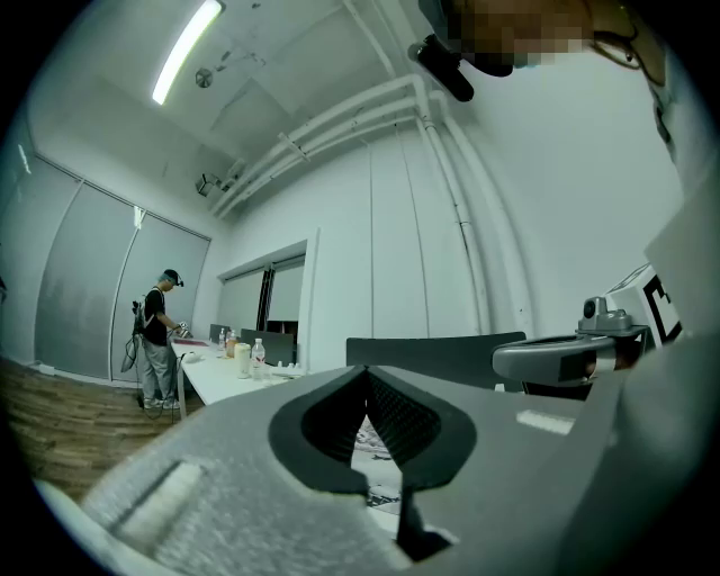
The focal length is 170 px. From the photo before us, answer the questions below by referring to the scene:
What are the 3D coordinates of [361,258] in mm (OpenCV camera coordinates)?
(-1, -163, 1091)

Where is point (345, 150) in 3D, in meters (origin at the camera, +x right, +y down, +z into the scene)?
(-0.173, -1.450, 1.569)

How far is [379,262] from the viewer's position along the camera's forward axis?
3.347ft

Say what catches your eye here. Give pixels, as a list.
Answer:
- mat [376, 449]
- person [159, 338]

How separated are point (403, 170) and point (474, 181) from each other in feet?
1.705

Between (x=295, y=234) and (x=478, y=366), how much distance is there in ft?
5.442

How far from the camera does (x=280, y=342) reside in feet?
3.620

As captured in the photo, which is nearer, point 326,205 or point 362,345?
point 362,345

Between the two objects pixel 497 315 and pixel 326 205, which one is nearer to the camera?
pixel 497 315

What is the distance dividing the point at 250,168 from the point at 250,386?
2.623 metres

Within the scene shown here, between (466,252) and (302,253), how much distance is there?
1.390 metres

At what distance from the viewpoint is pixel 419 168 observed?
1066mm

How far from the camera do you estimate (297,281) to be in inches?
62.61

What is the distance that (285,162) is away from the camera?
5.268ft

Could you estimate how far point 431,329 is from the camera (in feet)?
2.580

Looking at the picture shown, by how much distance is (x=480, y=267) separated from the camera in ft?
2.283

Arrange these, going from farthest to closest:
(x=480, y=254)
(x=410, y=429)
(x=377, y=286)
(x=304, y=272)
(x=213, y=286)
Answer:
(x=213, y=286), (x=304, y=272), (x=377, y=286), (x=480, y=254), (x=410, y=429)

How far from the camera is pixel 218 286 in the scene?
7.868 ft
